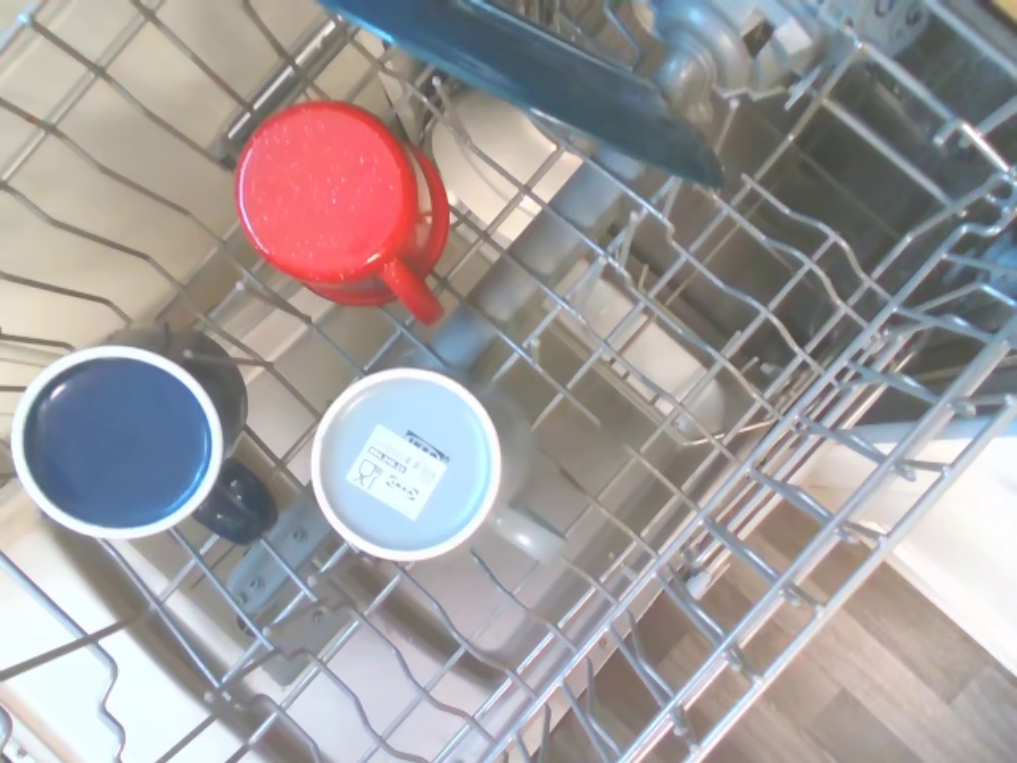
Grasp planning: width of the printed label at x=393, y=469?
About 3.2 centimeters across.
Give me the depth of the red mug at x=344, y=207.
It's roughly 41.7 centimeters from the lens.
